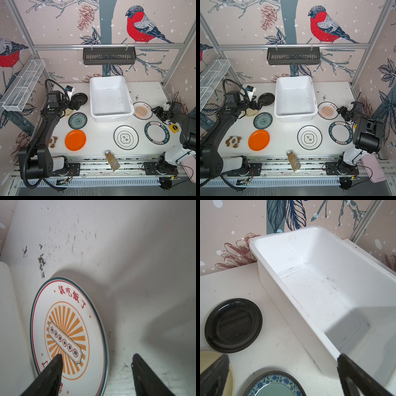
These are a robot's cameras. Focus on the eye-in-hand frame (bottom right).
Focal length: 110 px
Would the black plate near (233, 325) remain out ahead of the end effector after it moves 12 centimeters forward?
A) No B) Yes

B) Yes

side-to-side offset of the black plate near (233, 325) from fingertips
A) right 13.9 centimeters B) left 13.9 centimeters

B) left 13.9 centimeters

